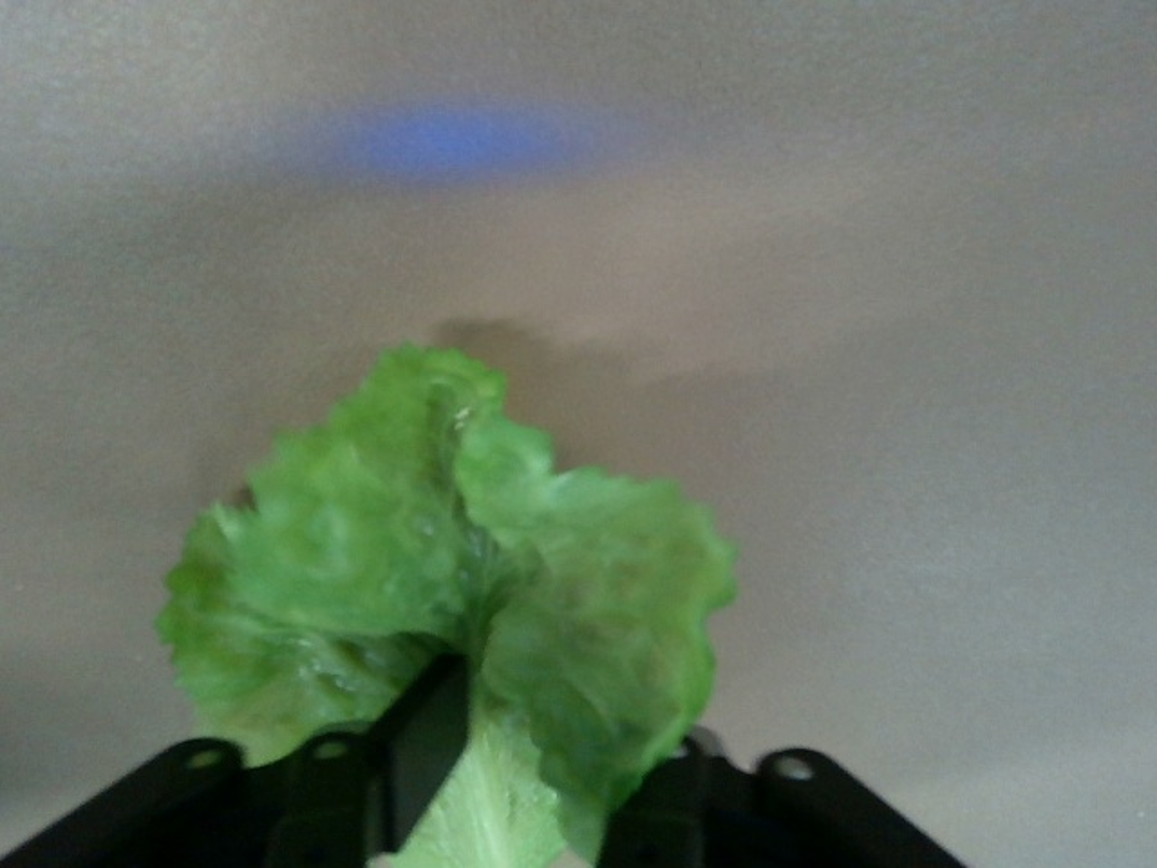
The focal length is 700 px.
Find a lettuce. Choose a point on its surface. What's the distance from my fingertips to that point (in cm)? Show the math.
Where the fingertips would meet: at (536, 691), depth ≈ 16.4 cm
Lettuce: at (411, 528), depth ≈ 11.5 cm
Forward = object depth - fingertip depth = 11.5 - 16.4 = -4.9 cm
Right of the fingertips ≈ -1.7 cm
Down from the fingertips ≈ -4.5 cm
Total distance = √(forward² + right² + down²) = √((-4.9)² + (-1.7)² + (-4.5)²) = 6.9 cm
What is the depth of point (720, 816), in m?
0.105
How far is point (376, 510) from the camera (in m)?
0.114
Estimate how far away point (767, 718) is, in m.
0.180
